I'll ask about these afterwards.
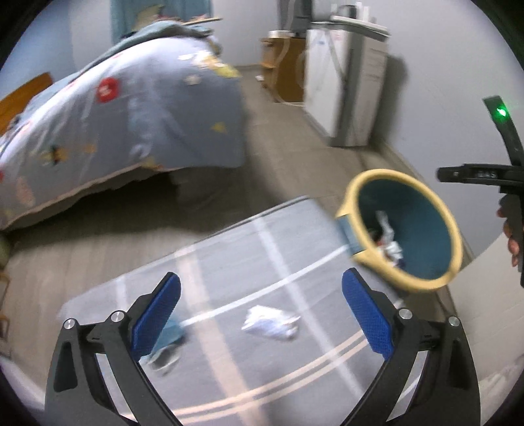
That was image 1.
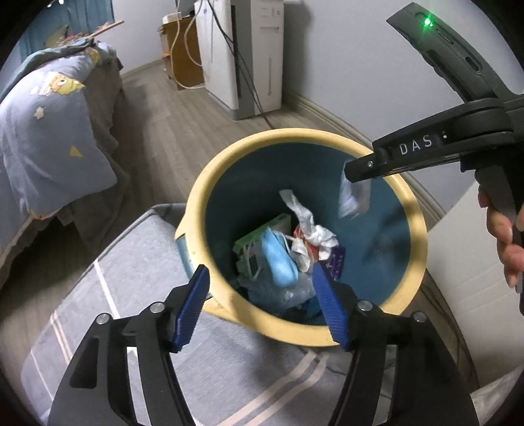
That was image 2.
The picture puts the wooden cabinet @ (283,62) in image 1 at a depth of 1.046 metres.
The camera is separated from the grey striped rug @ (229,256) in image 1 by 0.286 metres.
